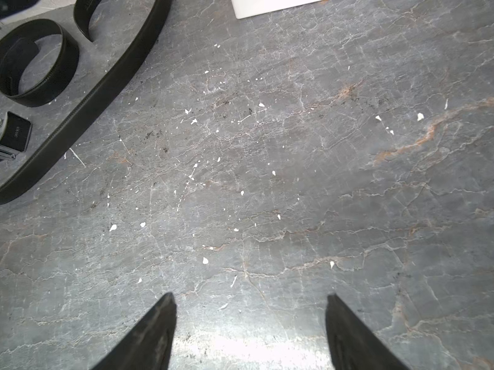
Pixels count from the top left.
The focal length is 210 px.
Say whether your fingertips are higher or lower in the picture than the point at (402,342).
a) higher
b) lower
a

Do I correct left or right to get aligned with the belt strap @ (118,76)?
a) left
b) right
a

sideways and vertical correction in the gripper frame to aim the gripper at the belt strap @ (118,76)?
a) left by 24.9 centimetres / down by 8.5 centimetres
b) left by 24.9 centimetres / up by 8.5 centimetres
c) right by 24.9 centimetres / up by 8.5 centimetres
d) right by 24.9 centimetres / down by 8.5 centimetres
b

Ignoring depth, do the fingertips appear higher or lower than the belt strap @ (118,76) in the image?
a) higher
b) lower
b

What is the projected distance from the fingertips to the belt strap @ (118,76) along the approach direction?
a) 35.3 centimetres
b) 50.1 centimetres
a

